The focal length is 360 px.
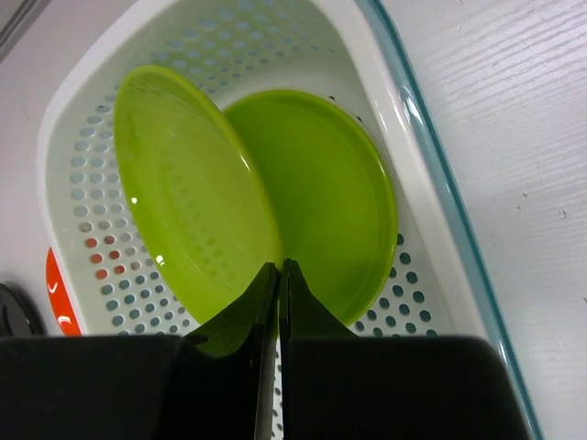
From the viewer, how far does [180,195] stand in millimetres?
216

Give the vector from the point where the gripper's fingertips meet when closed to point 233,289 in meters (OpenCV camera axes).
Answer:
(-0.030, 0.019, 0.058)

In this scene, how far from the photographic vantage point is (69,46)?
334mm

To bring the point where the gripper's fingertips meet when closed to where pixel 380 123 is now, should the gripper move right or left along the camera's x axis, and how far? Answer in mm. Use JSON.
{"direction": "right", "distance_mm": 34}

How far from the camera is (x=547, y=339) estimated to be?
0.186 m

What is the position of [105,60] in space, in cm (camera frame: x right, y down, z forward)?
(-9.8, -8.4, 18.5)

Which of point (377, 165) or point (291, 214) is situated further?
point (291, 214)

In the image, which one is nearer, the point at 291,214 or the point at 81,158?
the point at 291,214

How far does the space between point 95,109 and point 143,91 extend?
5.2 centimetres

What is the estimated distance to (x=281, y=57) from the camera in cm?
20.5

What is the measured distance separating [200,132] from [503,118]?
0.499 feet

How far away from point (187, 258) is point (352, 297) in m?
0.104

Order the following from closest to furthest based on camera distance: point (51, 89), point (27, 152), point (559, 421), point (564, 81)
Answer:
1. point (564, 81)
2. point (559, 421)
3. point (51, 89)
4. point (27, 152)

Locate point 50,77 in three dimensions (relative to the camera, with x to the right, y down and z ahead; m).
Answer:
(-0.244, -0.145, 0.357)

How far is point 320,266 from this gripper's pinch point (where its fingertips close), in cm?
6.8

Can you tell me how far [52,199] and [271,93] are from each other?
0.528ft

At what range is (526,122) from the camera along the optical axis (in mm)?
174

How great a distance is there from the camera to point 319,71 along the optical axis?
0.209 m

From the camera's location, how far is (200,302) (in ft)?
0.731

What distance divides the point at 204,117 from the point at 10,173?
39.6 centimetres

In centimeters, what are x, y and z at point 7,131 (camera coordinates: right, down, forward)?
(-33.5, -10.6, 41.7)

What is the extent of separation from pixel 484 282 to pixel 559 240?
4.1 centimetres

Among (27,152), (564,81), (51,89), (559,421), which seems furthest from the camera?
(27,152)

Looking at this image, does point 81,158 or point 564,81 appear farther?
point 81,158

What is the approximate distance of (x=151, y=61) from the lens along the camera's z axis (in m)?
0.191

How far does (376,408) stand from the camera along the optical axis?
30 mm

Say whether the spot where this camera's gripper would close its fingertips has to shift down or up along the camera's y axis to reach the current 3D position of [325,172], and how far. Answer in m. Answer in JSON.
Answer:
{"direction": "up", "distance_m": 0.048}
